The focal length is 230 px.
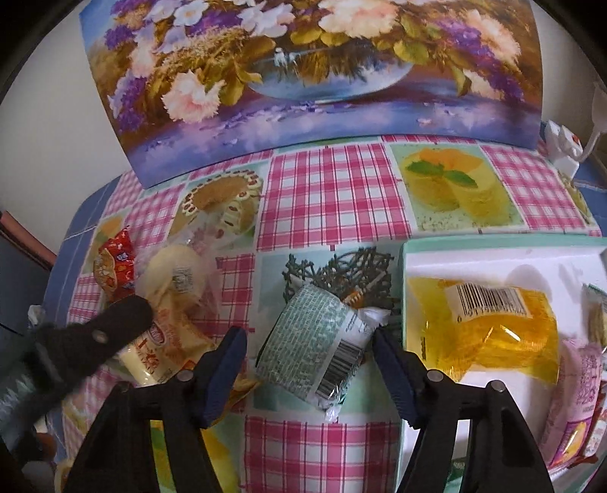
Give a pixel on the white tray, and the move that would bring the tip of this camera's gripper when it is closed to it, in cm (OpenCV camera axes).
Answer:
(470, 261), offset (11.5, -4.1, 0.7)

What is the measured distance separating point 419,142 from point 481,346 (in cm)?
21.8

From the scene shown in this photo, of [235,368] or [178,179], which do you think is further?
[178,179]

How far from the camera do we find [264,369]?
12.3 cm

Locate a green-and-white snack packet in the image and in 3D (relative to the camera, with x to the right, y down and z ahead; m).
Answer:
[317, 343], at (0.005, 0.041, 0.120)

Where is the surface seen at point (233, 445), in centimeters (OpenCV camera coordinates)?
(-5.3, 12.7, 12.4)

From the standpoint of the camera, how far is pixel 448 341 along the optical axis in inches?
3.78

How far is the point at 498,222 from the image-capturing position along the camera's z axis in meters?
0.149

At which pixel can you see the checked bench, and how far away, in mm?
(326,197), 197 mm

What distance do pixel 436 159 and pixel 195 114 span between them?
276 mm

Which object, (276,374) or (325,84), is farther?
(325,84)

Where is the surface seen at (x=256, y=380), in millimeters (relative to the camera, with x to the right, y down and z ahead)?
(-35, 77, 143)

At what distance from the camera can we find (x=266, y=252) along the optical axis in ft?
0.610

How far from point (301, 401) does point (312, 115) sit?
10.35 inches

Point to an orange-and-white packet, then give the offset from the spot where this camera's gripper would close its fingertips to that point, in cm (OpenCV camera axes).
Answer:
[167, 349], offset (-8.2, 1.1, -1.7)

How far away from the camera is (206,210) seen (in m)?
0.228

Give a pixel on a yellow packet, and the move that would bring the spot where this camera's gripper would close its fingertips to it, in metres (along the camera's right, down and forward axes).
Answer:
(493,330), offset (0.089, -0.006, -0.046)

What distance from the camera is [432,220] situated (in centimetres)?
16.5

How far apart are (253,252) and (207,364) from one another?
0.394 ft

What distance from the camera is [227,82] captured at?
0.184 metres

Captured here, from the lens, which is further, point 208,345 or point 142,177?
point 142,177

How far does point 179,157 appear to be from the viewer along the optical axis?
25.7 centimetres
